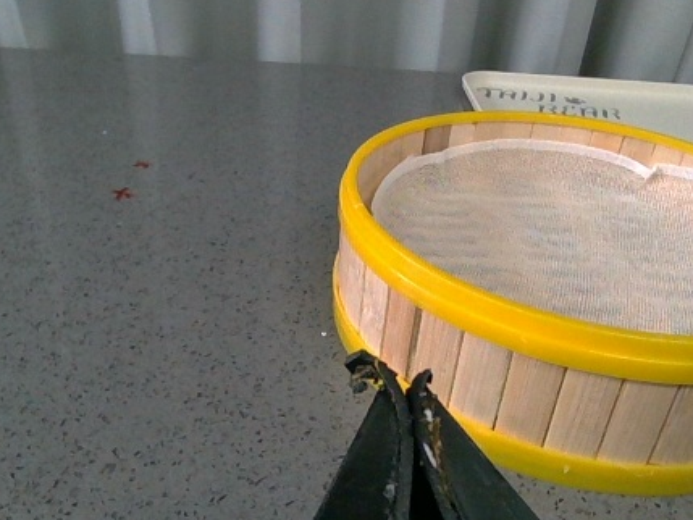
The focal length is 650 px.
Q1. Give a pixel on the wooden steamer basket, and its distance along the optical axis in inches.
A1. (593, 276), 11.5 in

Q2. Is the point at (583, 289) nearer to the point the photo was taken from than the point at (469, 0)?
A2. yes

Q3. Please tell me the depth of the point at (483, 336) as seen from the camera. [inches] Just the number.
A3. 8.2

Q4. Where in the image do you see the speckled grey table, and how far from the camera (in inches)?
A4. (60, 310), 11.6 in

